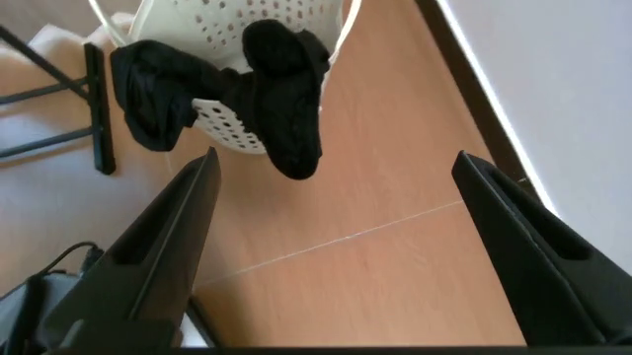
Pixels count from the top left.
**Straight-line distance, point x=413, y=286 to point x=592, y=221?
A: 76.5 cm B: 36.9 cm C: 8.6 cm D: 17.8 cm**
B

**Estimate the distance from the camera to point x=426, y=62.
A: 188.1 cm B: 91.7 cm C: 386.1 cm D: 44.7 cm**
B

**Depth estimate for point x=371, y=200, please.
A: 79.9 cm B: 39.3 cm C: 9.5 cm D: 19.4 cm**
A

**From the camera's point of view, which is nearer: point x=592, y=221 or point x=480, y=46?
A: point x=480, y=46 B: point x=592, y=221**
B

**What's farther from the viewpoint: point x=592, y=153 or point x=413, y=286?
A: point x=413, y=286 B: point x=592, y=153**
A

**What's the camera depth reading for point x=16, y=99?
A: 88.4 cm B: 52.9 cm C: 31.7 cm**
A

**Determine the distance from point x=16, y=99 to point x=592, y=153.
A: 138.5 cm B: 31.8 cm C: 66.4 cm**
A

